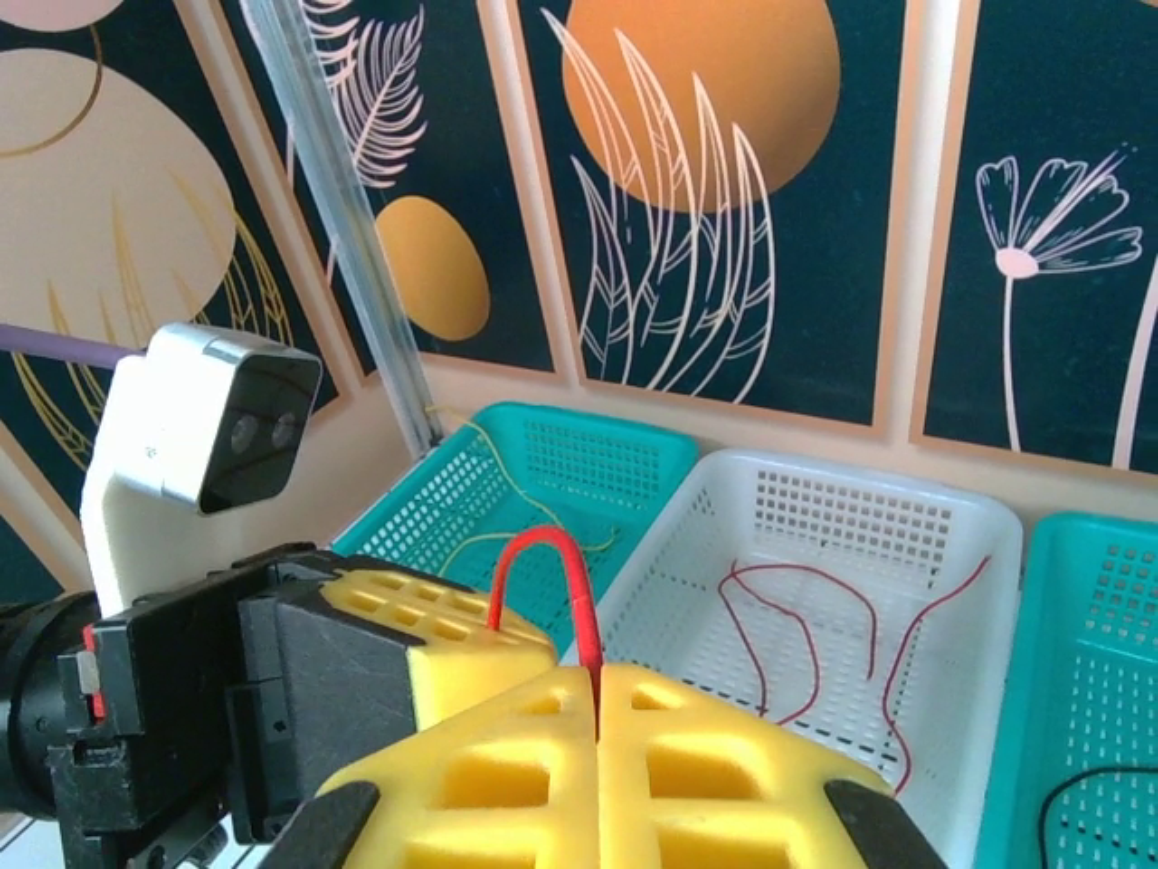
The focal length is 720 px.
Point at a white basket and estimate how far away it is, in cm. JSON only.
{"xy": [901, 538], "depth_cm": 61.0}
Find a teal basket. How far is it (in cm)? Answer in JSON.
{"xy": [1079, 710], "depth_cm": 51.9}
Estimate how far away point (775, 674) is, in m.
0.585
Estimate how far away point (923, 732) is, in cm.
51.8
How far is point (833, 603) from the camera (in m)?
0.632
